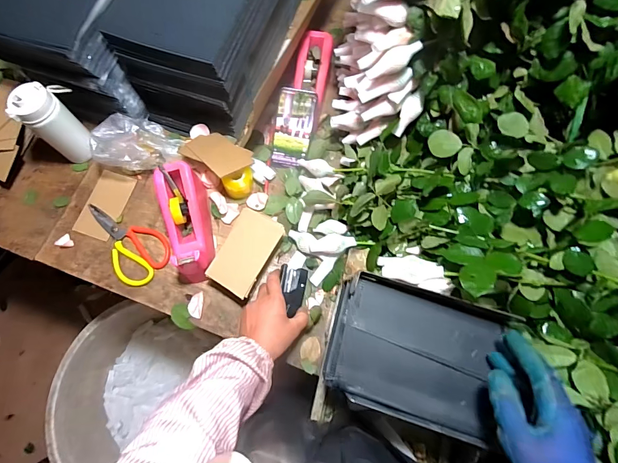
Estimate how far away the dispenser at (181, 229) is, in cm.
63.4
